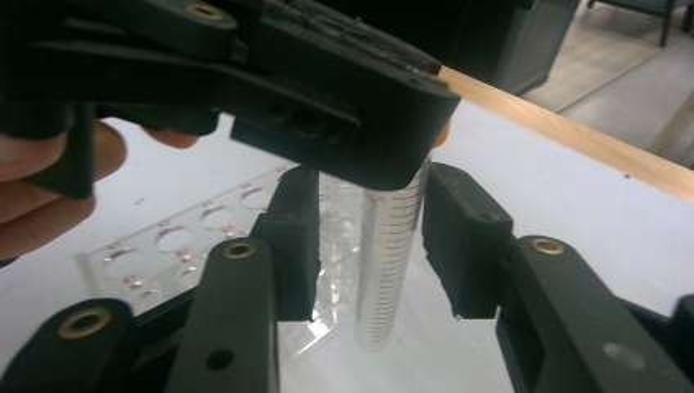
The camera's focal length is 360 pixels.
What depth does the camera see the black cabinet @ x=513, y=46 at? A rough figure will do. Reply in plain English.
136 cm.

